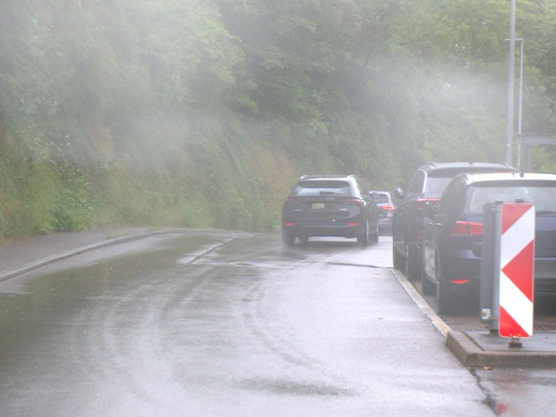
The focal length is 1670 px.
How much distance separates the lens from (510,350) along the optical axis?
1249 centimetres

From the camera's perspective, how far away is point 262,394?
11.1 meters

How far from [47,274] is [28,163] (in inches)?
432

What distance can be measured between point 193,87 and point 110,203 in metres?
15.5

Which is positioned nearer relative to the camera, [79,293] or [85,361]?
[85,361]

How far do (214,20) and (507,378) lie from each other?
51.8 metres

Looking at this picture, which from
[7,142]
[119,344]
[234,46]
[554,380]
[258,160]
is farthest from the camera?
[258,160]

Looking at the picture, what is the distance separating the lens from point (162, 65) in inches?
2092

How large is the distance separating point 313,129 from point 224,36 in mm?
17491

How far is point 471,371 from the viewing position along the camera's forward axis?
1250 centimetres

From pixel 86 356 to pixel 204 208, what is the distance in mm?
42353

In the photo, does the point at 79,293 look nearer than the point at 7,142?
No

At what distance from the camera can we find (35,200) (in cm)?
3089

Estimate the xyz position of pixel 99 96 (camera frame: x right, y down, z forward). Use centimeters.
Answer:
(-477, -297, 4448)

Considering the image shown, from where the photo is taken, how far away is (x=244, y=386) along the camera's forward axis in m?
12.6

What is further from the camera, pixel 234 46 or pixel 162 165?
pixel 234 46

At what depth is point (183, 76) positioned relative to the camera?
56908 millimetres

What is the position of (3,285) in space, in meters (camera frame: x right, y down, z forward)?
(-3.27, 0.91, 19.89)

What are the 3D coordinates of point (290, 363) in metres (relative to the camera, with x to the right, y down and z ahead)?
(0.10, 1.17, 12.73)

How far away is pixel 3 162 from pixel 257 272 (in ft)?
59.1

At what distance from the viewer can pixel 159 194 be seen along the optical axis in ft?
162

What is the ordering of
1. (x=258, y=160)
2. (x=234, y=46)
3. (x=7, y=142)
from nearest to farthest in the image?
(x=7, y=142) → (x=234, y=46) → (x=258, y=160)

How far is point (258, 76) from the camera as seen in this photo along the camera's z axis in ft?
236
